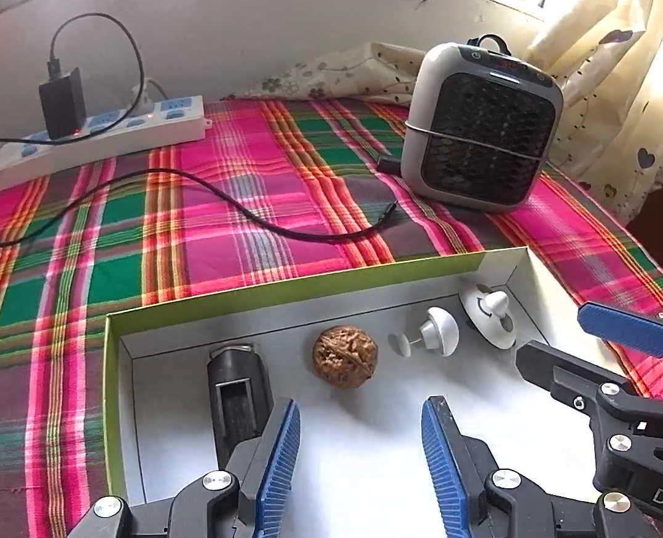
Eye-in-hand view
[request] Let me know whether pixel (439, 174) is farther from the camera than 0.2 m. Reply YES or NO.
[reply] YES.
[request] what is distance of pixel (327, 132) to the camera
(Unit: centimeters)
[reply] 38.7 cm.
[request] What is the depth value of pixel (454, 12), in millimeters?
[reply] 472 mm.
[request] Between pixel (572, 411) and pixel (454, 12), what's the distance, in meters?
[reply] 0.573 m.
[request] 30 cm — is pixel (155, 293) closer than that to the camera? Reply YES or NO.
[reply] YES.
